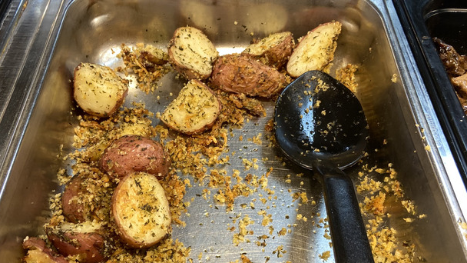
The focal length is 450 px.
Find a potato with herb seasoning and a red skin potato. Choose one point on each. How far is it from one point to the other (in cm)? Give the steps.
Potato with herb seasoning: pixel (140, 211), depth ≈ 32.6 cm
Red skin potato: pixel (246, 76), depth ≈ 40.3 cm
Offset across the image ≈ 14.0 cm
Depth offset = 40.3 - 32.6 = 7.7 cm
Straight-line distance = sqrt(offset across the image^2 + depth offset^2) = sqrt(14.0^2 + 7.7^2) = 16.0 cm
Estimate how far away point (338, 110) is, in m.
0.396
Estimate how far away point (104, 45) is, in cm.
44.5
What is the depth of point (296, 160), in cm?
37.8
